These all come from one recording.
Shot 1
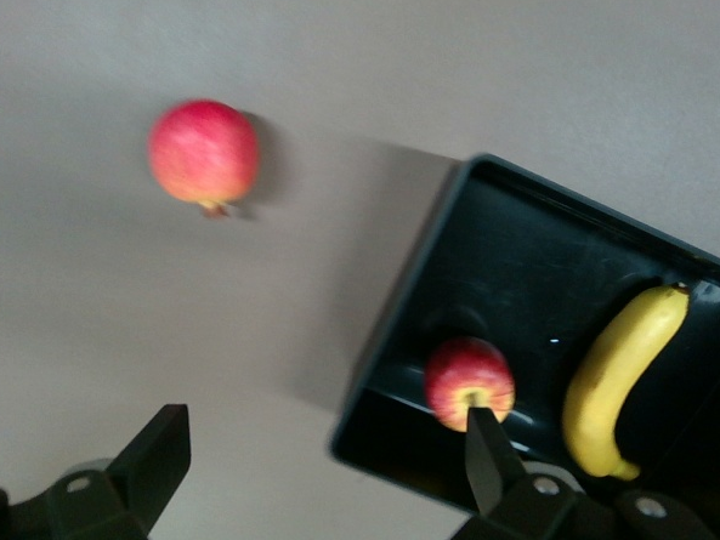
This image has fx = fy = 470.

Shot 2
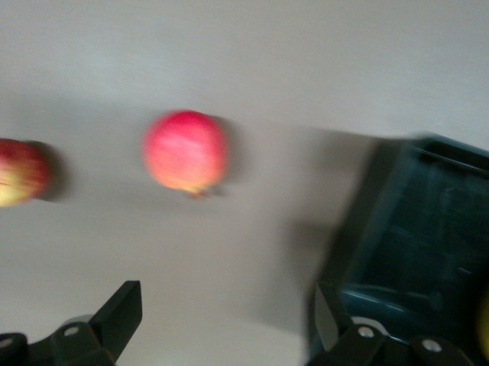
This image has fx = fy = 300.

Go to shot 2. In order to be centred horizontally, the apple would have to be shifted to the right.
